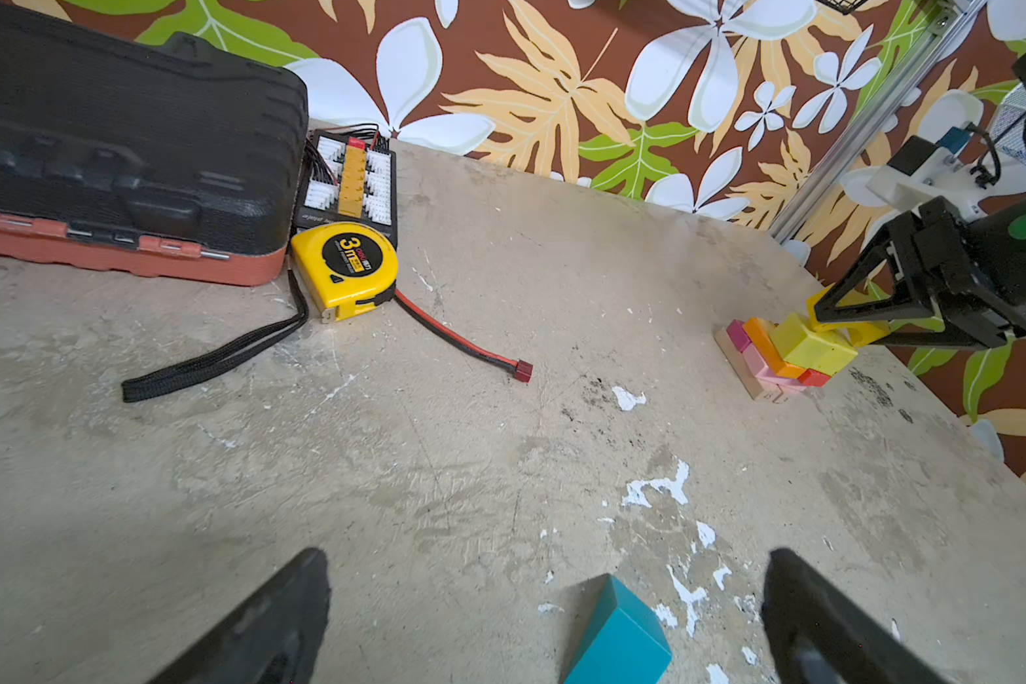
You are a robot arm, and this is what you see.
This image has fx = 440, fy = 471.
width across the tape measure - 0.056 metres
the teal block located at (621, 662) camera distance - 0.186 metres
